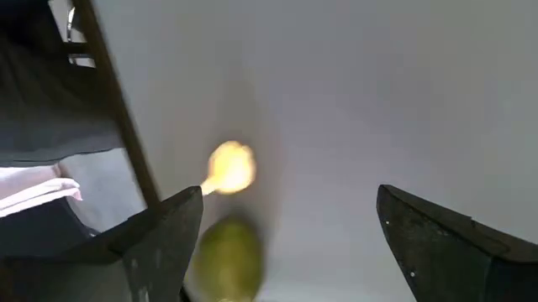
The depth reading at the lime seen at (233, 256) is 21 cm.
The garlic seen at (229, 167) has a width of 4 cm.
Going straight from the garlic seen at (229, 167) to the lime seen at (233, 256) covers 7 cm.
